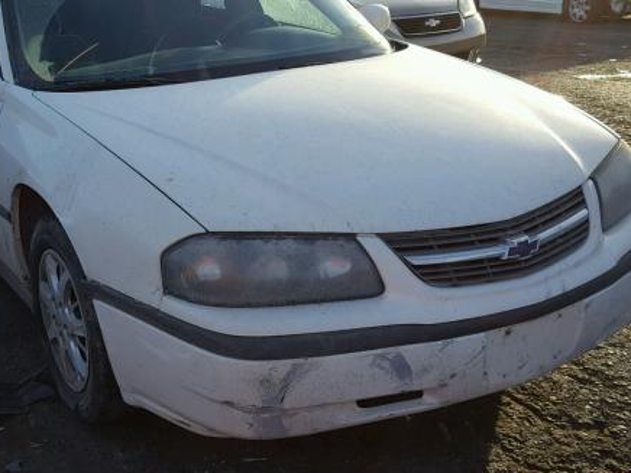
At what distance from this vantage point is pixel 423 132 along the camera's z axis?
9.28 ft

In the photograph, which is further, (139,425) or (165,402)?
(139,425)

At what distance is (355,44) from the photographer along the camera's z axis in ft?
12.6

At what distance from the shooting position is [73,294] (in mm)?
2958

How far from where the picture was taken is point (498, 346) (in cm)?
250

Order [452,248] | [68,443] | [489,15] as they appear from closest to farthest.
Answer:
1. [452,248]
2. [68,443]
3. [489,15]

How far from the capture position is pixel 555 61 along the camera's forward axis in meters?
11.1

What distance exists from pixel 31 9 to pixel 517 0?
14.0m

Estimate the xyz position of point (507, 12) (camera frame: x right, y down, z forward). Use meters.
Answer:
(3.70, -4.34, 18.18)

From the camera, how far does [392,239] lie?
2.46 m

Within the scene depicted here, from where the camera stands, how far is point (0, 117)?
3.27m

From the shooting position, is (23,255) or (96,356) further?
(23,255)

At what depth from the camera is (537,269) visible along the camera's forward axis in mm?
2602

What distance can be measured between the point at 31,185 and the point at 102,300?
571 millimetres

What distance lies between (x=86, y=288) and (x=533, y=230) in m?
1.28

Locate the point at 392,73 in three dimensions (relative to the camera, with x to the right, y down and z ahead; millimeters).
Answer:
(285, -603, 3451)

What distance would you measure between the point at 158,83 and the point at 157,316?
111cm

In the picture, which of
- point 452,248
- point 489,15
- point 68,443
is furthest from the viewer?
point 489,15

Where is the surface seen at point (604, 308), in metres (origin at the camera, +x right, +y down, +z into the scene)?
(0.83, 0.21, 2.75)

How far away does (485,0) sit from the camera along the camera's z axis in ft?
55.8

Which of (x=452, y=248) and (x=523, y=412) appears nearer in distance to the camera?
(x=452, y=248)

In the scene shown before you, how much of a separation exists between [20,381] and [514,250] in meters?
1.88

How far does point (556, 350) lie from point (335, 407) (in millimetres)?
667
